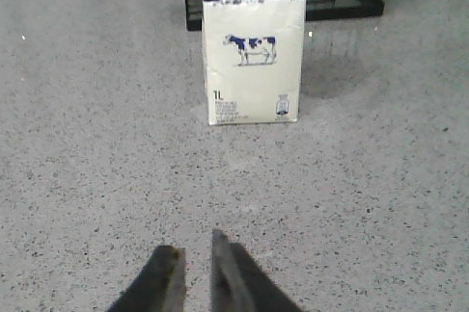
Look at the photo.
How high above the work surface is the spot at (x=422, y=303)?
0.0 cm
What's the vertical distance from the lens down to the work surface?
23.4 cm
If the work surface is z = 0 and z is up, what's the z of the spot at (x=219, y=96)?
3.1 cm
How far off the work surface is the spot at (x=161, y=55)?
0.0 cm
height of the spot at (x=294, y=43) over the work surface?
7.3 cm
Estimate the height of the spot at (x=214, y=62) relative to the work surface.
6.1 cm
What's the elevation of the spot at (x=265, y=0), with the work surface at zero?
10.6 cm
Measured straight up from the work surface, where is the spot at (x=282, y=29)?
8.5 cm
